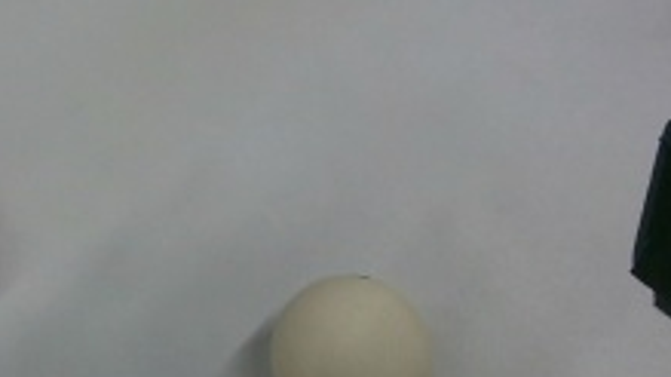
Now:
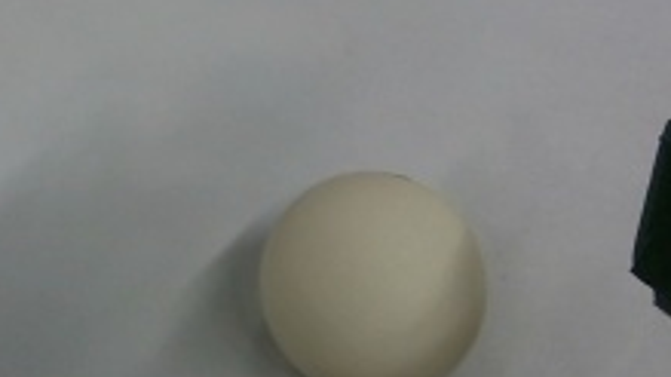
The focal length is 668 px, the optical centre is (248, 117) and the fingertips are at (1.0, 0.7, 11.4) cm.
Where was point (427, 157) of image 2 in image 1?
[395, 259]
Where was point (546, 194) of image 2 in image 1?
[494, 281]
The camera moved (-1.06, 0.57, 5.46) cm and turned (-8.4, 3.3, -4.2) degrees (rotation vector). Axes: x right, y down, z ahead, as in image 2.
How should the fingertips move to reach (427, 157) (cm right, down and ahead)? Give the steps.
In image 1: (395, 259)
Lens distortion: small
With the camera's turn undone = (395, 259) rotated by (8.4, -3.3, 4.2) degrees = (346, 167)
Shift in x = 346 - 427 = -81 px
Pixels from centre = 346 - 248 = 98 px
Depth = (focal length * move right - pixels from centre * move ahead) / shift = (668 * (-1.06) - 98 * 5.46) / (-81) = (-708.08 - 535.08) / (-81) = -1243.16 / (-81) = 15.3 cm
Right of the camera = (x - centre x) * depth / focal length = (427 - 248) * 15.3 / 668 = 4.1 cm
Down from the camera = (y - centre y) * depth / focal length = (157 - 117) * 15.3 / 668 = 0.9 cm
Offset = (right, down, depth) - fingertips = (4.1, 0.9, 15.3) - (1.0, 0.7, 11.4) = (3.1, 0.2, 3.9) cm
Between the fingers? no
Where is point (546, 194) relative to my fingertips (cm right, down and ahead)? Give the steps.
In image 1: (494, 281)
Lens distortion: small
With the camera's turn undone = (494, 281) rotated by (8.4, -3.3, 4.2) degrees = (437, 193)
Shift in x = 437 - 546 = -109 px
Pixels from centre = 437 - 248 = 189 px
Depth = (focal length * move right - pixels from centre * move ahead) / shift = (668 * (-1.06) - 189 * 5.46) / (-109) = (-708.08 - 1031.94) / (-109) = -1740.02 / (-109) = 16.0 cm
Right of the camera = (x - centre x) * depth / focal length = (546 - 248) * 16.0 / 668 = 7.1 cm
Down from the camera = (y - centre y) * depth / focal length = (194 - 117) * 16.0 / 668 = 1.8 cm
Offset = (right, down, depth) - fingertips = (7.1, 1.8, 16.0) - (1.0, 0.7, 11.4) = (6.1, 1.1, 4.6) cm
Between the fingers? no
